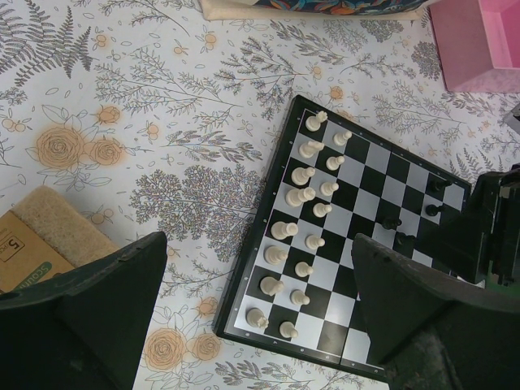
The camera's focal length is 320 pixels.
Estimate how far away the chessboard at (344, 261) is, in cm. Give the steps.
Actual span ≈ 27.8 cm
Edge pixels: (310, 361), (387, 141)
Apparent span = sqrt((387 - 310)^2 + (361 - 141)^2) = 233 px
Distance from the camera = focal length * actual span / apparent span = 320 * 27.8 / 233 = 38.2 cm
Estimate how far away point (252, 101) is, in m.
0.372
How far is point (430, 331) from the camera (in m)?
0.073
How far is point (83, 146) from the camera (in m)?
0.309
